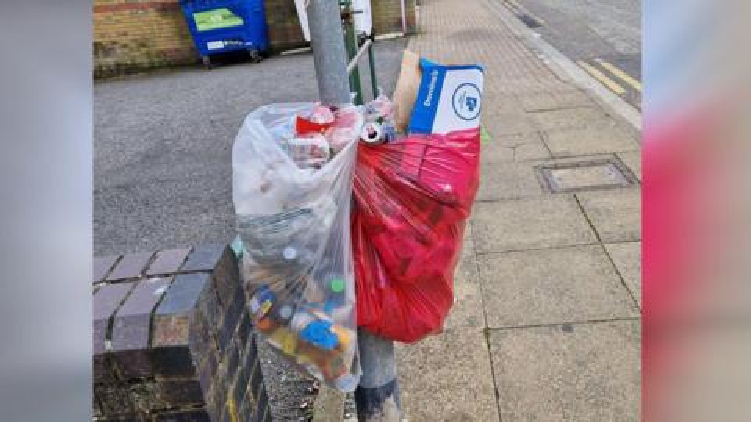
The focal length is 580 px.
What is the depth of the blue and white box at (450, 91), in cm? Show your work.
Edges: (412, 108), (482, 108)
Real span: about 18.3 cm
Apparent span = 482 - 412 = 70 px
Distance from the camera = focal length * real span / apparent span = 580 * 18.3 / 70 = 151.6 cm
